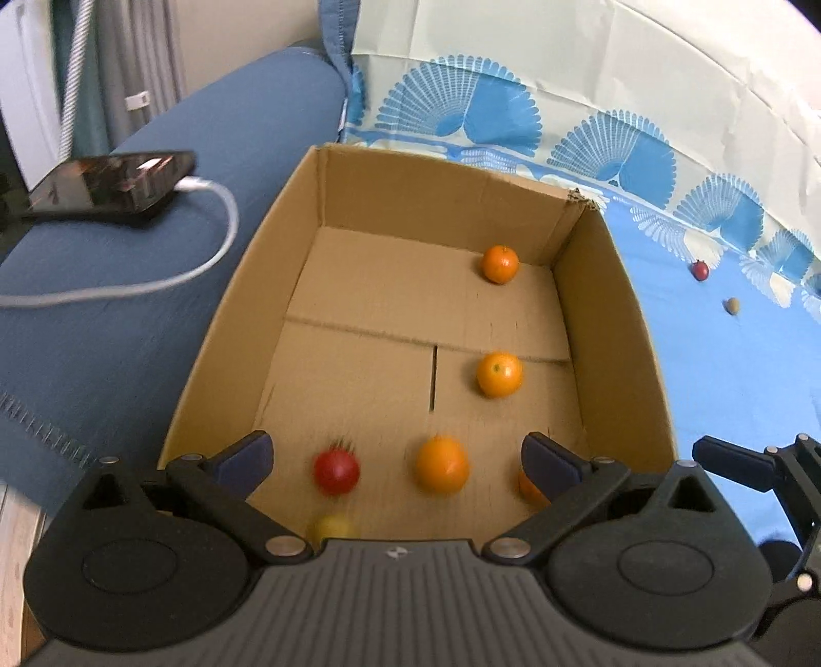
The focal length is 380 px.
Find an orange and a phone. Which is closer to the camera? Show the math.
Orange: at (443, 469), depth ≈ 23.5 cm
Phone: at (123, 188), depth ≈ 19.2 cm
Comparison: 19.2 < 23.5
Closer to the camera: phone
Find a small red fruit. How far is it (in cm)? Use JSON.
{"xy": [334, 466], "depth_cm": 23.1}
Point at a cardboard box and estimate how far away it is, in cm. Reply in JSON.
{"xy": [357, 318], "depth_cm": 33.2}
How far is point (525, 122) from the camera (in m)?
0.52
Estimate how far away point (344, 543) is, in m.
0.06
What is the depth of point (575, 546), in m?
0.06
